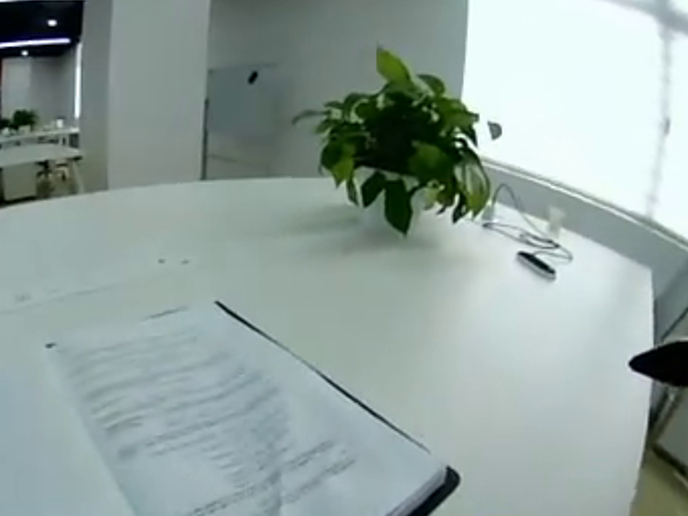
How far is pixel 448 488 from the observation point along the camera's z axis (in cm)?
26.0

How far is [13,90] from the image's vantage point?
4757 millimetres

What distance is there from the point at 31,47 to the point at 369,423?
24.058 ft

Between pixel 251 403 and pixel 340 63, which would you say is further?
pixel 340 63

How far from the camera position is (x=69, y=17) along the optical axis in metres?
4.576

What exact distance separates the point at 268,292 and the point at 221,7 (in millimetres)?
4072

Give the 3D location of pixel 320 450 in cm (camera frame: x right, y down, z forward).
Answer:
(-1.1, 12.3, 25.5)

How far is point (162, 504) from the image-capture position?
188 millimetres

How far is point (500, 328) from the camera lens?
539 mm

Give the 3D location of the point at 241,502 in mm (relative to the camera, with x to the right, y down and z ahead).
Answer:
(-52, 135, 203)

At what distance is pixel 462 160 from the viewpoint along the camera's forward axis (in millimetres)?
801

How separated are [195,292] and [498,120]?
7.524ft

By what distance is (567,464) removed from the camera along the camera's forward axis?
0.992 ft

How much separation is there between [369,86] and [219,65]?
1.704 meters

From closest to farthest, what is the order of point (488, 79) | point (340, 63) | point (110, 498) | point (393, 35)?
point (110, 498), point (488, 79), point (393, 35), point (340, 63)

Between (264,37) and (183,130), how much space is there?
3.971 feet

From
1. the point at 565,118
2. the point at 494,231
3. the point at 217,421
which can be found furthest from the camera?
the point at 565,118

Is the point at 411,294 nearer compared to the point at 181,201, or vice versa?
the point at 411,294

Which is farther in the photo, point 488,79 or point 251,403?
point 488,79

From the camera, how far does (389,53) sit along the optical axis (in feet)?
2.813

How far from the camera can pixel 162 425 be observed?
0.247m

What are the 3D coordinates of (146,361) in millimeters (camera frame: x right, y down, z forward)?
(-160, 82, 313)

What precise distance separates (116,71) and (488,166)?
2.287 meters
